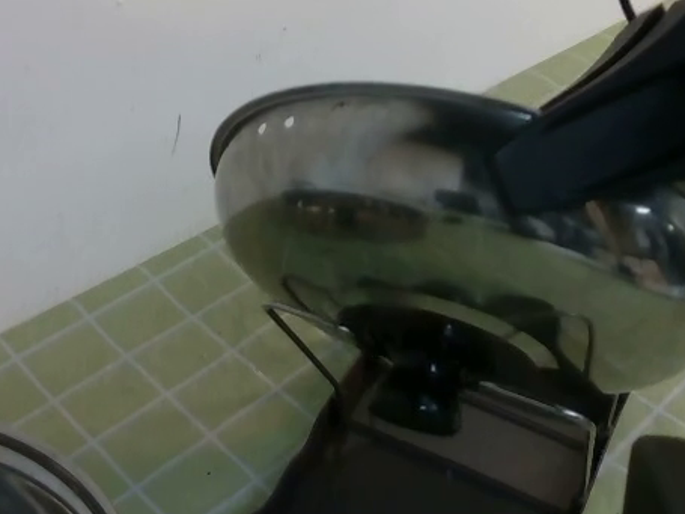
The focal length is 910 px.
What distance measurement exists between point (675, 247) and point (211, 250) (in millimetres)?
407

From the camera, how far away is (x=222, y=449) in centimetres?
51.5

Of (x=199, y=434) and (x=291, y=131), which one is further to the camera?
(x=199, y=434)

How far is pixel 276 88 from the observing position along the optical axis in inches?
23.29

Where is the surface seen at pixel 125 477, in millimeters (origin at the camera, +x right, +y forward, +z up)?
(-119, 500, -121)

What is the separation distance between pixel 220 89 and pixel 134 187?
0.081 meters

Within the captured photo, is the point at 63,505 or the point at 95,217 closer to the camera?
the point at 63,505

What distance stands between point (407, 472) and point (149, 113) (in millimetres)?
255

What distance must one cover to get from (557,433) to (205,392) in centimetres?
20.9

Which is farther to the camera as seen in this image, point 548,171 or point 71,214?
point 71,214

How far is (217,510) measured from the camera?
1.585 feet

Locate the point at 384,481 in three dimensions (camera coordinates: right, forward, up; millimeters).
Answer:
(23, 491, -122)

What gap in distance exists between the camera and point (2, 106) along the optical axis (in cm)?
47.7

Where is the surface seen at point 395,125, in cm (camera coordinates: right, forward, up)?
(1.8, 30.3, 4.4)

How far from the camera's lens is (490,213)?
298 mm

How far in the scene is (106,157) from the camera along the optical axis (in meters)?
0.541

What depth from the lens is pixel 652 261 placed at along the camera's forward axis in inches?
11.77

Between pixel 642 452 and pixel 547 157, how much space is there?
18.3 centimetres

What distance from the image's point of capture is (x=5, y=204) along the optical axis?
51.5cm

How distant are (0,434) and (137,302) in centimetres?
27.2

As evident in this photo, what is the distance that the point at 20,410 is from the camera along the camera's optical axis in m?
0.539
